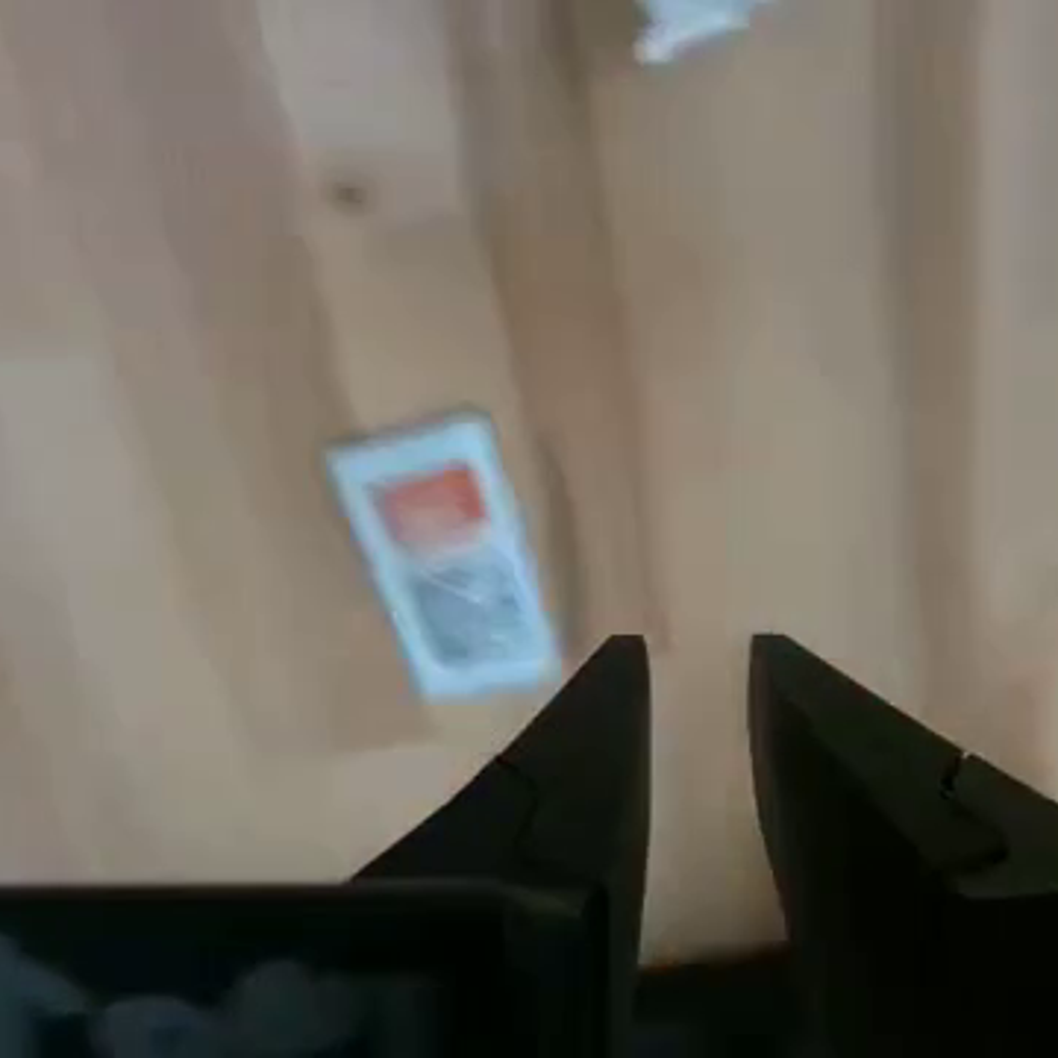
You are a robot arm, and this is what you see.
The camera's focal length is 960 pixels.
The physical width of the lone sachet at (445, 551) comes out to 3 cm.
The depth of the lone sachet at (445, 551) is 21 cm.
